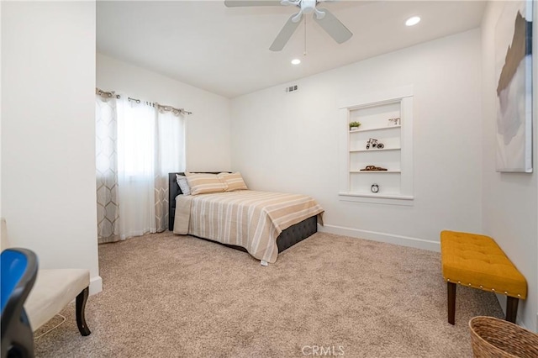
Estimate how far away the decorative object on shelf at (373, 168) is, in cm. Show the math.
Edge pixels: (360, 169), (387, 169)
Actual span ≈ 40.5 cm
Apparent span = 387 - 360 = 27 px
Focal length ≈ 220 px
Depth = focal length · actual span / apparent span = 220 · 40.5 / 27 = 330.0 cm
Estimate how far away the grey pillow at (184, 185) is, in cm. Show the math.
Edge pixels: (179, 174), (186, 195)
Actual span ≈ 36.4 cm
Apparent span = √((186 - 179)² + (195 - 174)²) = 22 px
Depth = focal length · actual span / apparent span = 220 · 36.4 / 22 = 364.0 cm
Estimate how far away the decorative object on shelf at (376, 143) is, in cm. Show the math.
Edge pixels: (365, 146), (384, 145)
Actual span ≈ 28.0 cm
Apparent span = √((384 - 365)² + (146 - 145)²) = 19 px
Depth = focal length · actual span / apparent span = 220 · 28.0 / 19 = 324.2 cm
